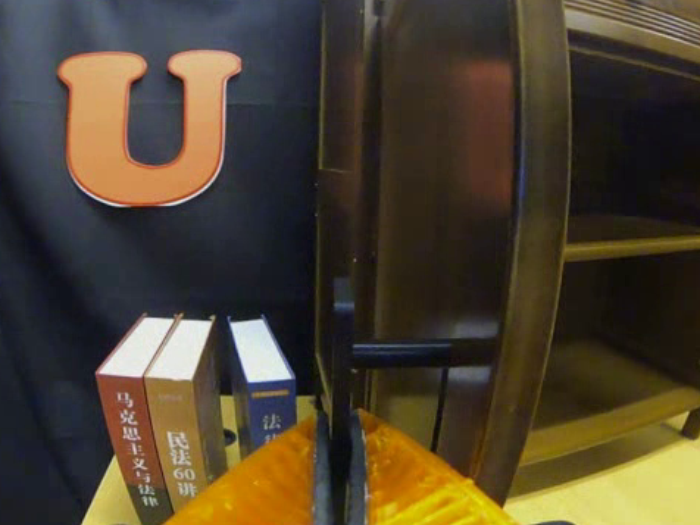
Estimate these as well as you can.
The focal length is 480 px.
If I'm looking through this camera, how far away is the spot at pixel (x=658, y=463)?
About 0.553 meters from the camera.
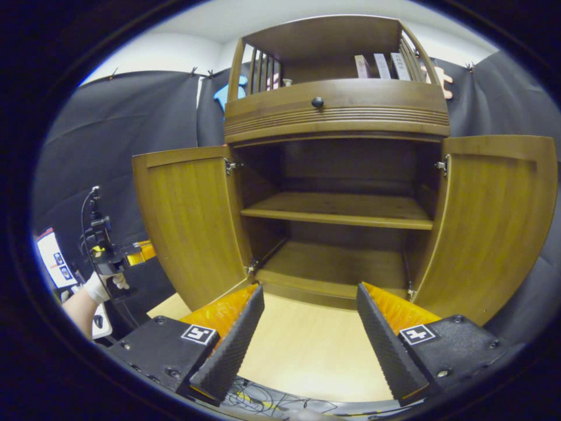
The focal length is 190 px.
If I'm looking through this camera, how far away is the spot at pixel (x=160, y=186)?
About 0.374 meters from the camera.
